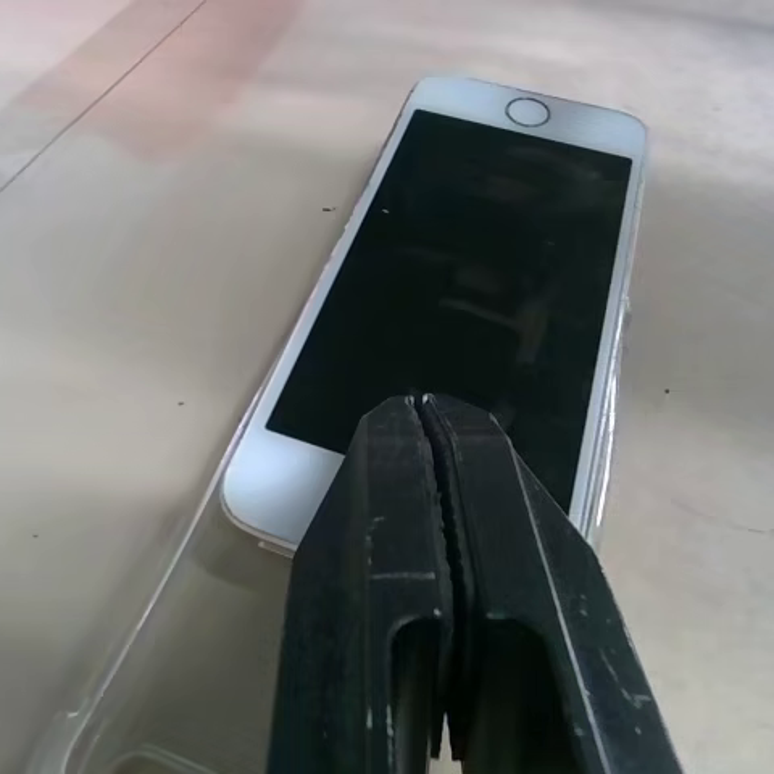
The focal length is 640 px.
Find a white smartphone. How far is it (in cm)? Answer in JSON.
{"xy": [474, 281], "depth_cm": 12.1}
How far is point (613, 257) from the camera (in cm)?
12.9
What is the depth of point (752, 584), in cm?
10.0
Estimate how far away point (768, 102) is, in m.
0.181
